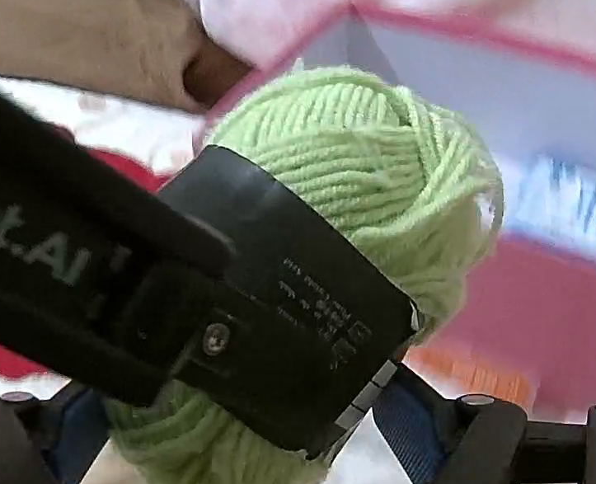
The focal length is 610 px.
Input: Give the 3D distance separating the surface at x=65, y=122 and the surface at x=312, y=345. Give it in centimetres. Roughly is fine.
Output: about 47 centimetres
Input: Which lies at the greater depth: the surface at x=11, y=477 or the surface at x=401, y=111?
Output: the surface at x=401, y=111
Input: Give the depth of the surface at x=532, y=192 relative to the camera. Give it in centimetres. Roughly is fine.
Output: about 40 centimetres
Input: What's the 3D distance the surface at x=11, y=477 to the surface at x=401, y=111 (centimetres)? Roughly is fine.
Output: about 9 centimetres
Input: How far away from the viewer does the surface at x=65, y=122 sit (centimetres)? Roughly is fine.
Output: about 51 centimetres
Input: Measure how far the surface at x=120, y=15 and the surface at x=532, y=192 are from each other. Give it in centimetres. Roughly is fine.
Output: about 37 centimetres
